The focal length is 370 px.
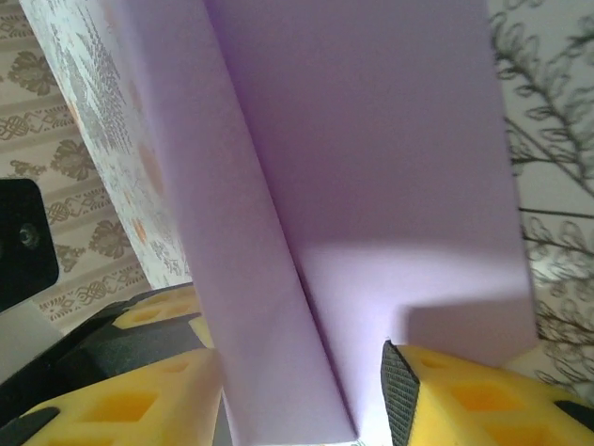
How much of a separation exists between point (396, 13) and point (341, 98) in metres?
0.02

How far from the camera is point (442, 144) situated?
0.07m

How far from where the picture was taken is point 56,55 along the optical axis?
1.388 ft

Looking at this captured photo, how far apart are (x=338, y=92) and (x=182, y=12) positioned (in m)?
0.06

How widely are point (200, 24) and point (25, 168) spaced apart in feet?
1.91

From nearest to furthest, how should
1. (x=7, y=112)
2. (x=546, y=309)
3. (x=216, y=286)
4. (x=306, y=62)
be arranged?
1. (x=546, y=309)
2. (x=306, y=62)
3. (x=216, y=286)
4. (x=7, y=112)

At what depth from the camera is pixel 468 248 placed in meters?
0.07

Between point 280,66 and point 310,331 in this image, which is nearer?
point 280,66

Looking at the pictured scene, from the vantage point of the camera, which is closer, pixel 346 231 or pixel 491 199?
pixel 491 199

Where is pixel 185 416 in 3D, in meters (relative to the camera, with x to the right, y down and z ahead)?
(-0.020, 0.034, 0.065)

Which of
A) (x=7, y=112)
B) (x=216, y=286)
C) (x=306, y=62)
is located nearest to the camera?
(x=306, y=62)

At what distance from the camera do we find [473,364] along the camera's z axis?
0.250 feet

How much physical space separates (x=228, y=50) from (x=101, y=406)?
0.10m

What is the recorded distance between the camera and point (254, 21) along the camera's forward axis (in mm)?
96

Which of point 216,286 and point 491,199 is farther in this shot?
point 216,286

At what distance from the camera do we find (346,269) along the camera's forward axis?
107 mm

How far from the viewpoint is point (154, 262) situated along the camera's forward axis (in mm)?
434

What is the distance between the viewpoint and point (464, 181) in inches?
2.56

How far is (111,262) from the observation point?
23.98 inches

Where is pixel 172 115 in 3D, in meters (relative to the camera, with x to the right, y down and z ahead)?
(-0.038, -0.033, 0.111)

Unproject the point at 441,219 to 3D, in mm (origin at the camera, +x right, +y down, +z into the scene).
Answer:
(29, -1, 73)

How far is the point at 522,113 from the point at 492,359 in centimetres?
5.1

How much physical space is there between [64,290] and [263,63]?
610 millimetres
